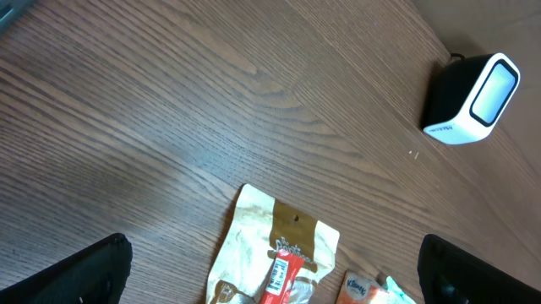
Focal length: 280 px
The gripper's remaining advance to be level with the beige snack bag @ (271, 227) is 15.1 centimeters.
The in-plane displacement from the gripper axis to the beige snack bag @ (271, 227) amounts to 0.1 centimeters right and 12.4 centimeters down.
